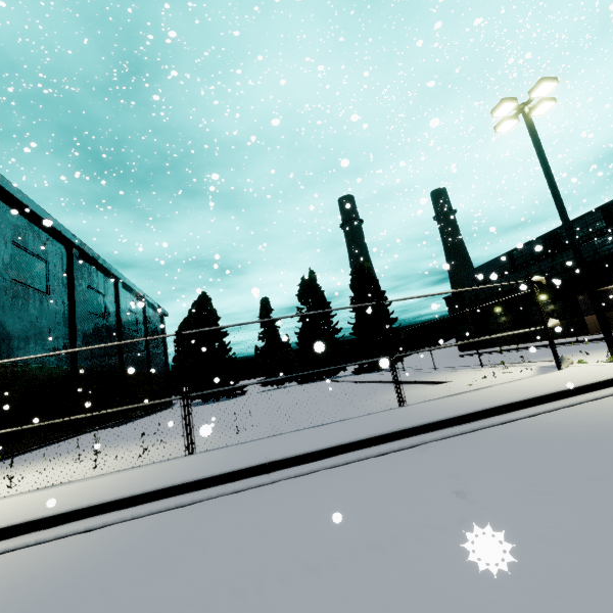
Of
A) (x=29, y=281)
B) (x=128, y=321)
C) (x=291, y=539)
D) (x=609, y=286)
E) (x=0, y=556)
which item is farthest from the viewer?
(x=128, y=321)

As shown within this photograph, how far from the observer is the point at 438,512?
351 centimetres

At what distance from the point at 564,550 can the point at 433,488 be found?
5.41ft

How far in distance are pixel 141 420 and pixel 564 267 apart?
42.6 m

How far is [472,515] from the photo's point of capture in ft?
10.9

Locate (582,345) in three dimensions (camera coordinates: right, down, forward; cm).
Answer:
(1727, 246, 2032)

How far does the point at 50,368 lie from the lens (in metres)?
23.0

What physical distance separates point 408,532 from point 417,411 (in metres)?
5.02

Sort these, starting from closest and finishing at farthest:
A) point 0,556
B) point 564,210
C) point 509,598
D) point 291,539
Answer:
point 509,598 < point 291,539 < point 0,556 < point 564,210

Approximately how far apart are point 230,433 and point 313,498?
6.20 meters

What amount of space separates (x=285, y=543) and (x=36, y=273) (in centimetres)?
2755

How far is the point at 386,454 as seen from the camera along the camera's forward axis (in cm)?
590

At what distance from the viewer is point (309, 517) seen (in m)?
3.97

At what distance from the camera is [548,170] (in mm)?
11932

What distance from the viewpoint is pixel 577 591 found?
2.16 metres

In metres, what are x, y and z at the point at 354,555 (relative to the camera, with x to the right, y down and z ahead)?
(0.44, 2.29, 3.04)

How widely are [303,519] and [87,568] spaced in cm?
251

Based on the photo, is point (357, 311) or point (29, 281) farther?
point (357, 311)

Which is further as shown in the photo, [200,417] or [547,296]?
[547,296]

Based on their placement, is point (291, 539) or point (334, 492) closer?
point (291, 539)

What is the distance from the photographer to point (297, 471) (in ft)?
18.6

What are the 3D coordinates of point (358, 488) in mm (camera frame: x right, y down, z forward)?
(720, 2533, 4573)

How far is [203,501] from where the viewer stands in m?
5.27
